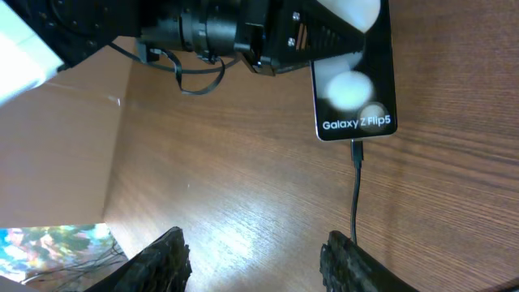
Say whether the phone is left of the gripper.
a) No
b) Yes
=> a)
What is the depth gap between the gripper fingertips and the phone, along the approach direction only?
a) 16.8 centimetres
b) 24.9 centimetres
=> a)
by how far is the phone above or below the gripper axis in the wrist cam image
a) up 2.9 centimetres
b) down 2.9 centimetres
=> a)
